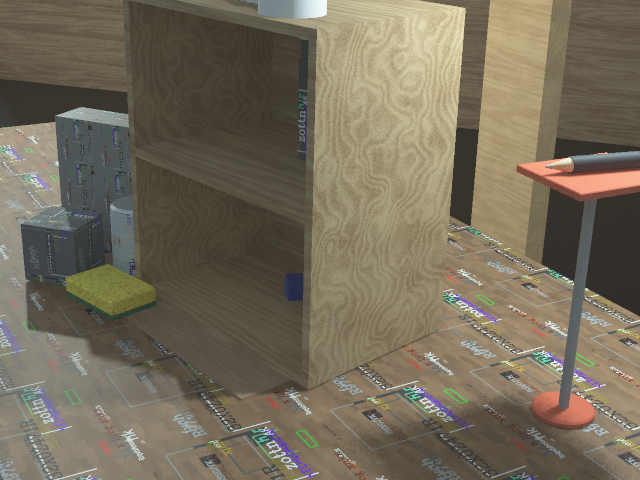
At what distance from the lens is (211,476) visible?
0.99 m

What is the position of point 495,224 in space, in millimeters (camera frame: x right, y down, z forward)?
(506, -45, 2884)

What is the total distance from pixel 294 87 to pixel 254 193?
30.5 cm

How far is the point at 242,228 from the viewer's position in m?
1.47

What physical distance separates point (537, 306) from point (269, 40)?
0.52 meters

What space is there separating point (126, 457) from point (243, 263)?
48.2 centimetres

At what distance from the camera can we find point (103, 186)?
4.841 ft

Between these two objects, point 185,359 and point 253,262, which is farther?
point 253,262

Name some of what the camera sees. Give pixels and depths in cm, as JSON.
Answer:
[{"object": "sponge", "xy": [111, 291], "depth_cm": 131.7}]

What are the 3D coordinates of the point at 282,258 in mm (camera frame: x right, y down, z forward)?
(-55, 27, 1474)

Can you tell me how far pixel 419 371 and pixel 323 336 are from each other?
0.14 metres

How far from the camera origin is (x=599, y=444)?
106.1 cm

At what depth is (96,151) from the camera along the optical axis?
146.0 centimetres

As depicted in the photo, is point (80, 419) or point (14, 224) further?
point (14, 224)

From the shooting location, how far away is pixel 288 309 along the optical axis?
1.31 metres

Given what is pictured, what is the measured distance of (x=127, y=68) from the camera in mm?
1259

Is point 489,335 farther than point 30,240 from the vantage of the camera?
No

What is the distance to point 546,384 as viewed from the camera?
1.18 metres
